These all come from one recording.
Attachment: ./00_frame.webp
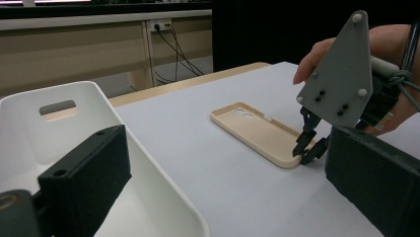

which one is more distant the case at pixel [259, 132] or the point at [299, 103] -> The case at pixel [259, 132]
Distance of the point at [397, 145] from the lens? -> Roughly 12.8 inches
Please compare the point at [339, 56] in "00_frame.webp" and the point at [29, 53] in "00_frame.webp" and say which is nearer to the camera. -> The point at [339, 56] in "00_frame.webp"
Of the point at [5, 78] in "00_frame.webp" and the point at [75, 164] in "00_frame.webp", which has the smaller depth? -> The point at [75, 164] in "00_frame.webp"
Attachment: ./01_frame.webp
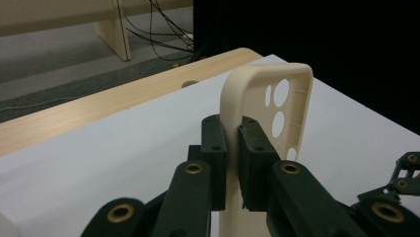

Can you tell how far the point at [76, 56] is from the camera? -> Roughly 62.6 inches
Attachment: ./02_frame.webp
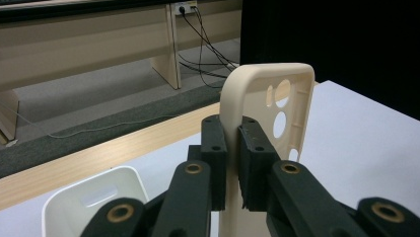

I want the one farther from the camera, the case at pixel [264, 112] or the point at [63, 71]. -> The point at [63, 71]
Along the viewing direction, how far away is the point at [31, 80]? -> Roughly 47.6 inches
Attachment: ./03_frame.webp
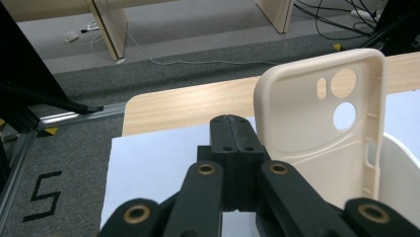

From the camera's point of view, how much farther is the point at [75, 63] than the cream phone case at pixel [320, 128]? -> Roughly 52.0 inches
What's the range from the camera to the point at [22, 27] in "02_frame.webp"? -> Roughly 42.2 inches
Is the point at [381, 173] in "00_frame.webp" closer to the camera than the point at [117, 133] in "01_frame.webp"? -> Yes
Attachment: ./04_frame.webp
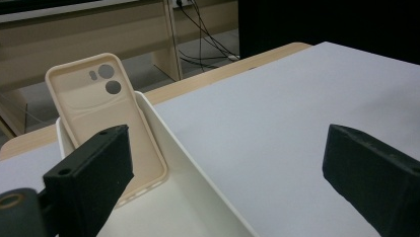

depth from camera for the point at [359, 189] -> Roughly 3.0 inches
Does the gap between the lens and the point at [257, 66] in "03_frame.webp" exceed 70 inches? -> No
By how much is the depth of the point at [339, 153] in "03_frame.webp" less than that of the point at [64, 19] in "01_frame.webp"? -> 42.0 inches
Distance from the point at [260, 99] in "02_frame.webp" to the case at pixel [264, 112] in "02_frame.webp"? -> Roughly 0.6 inches
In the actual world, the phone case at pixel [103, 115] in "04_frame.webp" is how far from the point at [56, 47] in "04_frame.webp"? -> Roughly 50.2 inches
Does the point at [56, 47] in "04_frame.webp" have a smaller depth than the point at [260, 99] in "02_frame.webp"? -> No
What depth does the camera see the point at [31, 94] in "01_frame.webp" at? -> Roughly 49.9 inches
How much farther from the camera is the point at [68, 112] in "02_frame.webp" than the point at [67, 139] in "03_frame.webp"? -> 17.9 inches
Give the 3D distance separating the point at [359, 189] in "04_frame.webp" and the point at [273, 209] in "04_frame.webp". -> Roughly 7.0 inches
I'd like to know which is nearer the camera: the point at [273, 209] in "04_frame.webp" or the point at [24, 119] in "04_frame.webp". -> The point at [273, 209] in "04_frame.webp"
